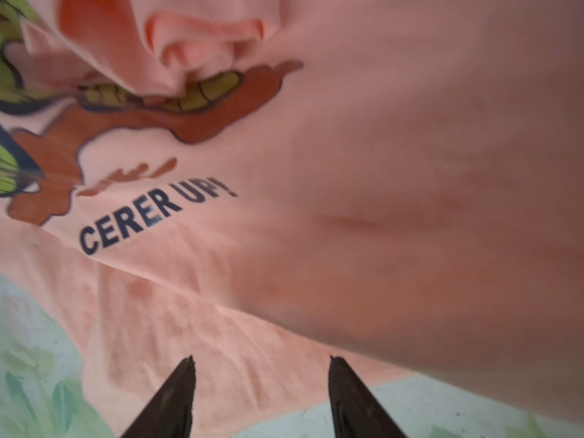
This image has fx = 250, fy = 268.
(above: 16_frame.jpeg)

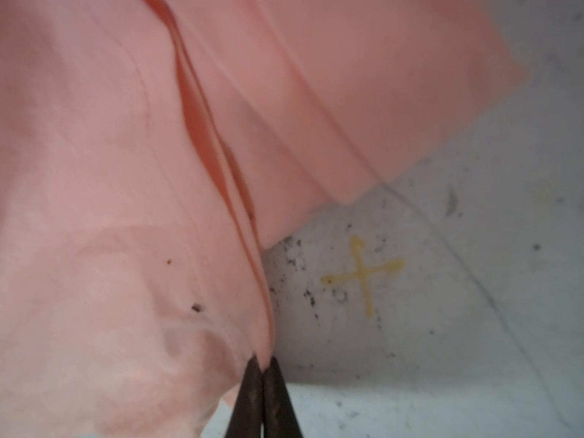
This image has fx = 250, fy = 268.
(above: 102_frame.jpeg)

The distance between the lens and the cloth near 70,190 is 0.072 meters.
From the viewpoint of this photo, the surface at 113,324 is 0.084 meters away.
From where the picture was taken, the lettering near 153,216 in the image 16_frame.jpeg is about 0.121 meters away.
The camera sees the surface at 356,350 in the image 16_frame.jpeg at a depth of 0.124 meters.
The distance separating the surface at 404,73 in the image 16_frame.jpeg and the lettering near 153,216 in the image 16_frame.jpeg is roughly 0.126 meters.
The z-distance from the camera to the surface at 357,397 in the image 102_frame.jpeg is 0.094 meters.
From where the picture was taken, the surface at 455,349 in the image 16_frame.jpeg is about 0.117 meters away.
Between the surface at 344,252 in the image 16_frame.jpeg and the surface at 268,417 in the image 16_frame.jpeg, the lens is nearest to the surface at 344,252 in the image 16_frame.jpeg.
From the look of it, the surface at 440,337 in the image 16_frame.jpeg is 0.117 meters from the camera.
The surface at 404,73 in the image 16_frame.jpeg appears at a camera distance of 0.101 meters.
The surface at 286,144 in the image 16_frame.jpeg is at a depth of 0.111 meters.
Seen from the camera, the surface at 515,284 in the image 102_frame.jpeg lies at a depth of 0.080 meters.
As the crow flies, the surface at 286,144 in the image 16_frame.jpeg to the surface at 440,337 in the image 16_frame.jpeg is 0.106 meters.
